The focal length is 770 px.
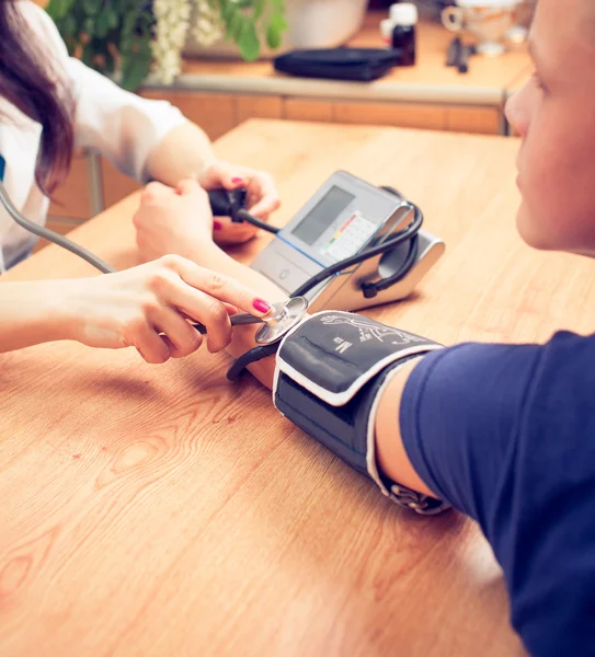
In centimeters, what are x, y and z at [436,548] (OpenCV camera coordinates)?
(11, 17, 60)

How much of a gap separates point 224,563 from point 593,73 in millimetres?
446

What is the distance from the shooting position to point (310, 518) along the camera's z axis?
62 centimetres

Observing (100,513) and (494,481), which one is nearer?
(494,481)

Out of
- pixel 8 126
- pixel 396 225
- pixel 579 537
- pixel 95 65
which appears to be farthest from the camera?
pixel 95 65

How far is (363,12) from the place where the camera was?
210cm

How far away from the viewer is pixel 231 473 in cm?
67

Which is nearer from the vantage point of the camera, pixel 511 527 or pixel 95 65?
pixel 511 527

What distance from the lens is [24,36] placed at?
3.77ft

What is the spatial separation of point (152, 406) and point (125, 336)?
76 mm

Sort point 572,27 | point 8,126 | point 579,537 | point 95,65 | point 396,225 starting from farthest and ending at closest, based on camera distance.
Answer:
point 95,65
point 8,126
point 396,225
point 572,27
point 579,537

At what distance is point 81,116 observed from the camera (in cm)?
130

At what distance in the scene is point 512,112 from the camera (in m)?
0.68

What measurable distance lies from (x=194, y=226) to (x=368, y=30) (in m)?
1.44

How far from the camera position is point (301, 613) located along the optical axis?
54 cm

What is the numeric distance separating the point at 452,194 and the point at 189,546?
2.57ft

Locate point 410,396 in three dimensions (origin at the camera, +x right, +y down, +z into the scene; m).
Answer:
(0.08, 0.05, 0.58)

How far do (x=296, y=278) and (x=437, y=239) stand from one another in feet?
0.59

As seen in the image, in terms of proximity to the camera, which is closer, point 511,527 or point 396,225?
point 511,527

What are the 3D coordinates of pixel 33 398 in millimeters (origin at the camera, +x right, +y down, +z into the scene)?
(-270, 71, 793)

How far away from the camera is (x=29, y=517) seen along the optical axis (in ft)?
2.09

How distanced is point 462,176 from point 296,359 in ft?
2.25

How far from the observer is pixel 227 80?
6.21ft
